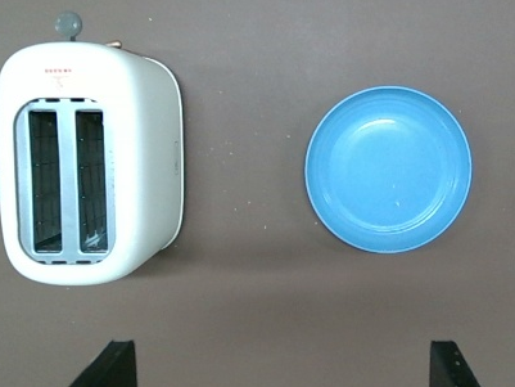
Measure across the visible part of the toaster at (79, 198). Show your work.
Real size ≈ 21.6 cm
Opposite edges: (79, 43), (79, 284)
Apparent size = 284 − 43 = 241 px
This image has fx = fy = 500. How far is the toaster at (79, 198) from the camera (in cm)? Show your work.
Distance from the camera = focal length × real size ÷ apparent size = 500 × 21.6 ÷ 241 = 44.8 cm
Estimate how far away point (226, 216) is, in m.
0.615
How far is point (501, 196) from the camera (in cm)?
62.2
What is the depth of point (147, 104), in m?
0.467
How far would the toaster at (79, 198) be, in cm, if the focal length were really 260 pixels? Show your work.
Distance from the camera = focal length × real size ÷ apparent size = 260 × 21.6 ÷ 241 = 23.3 cm
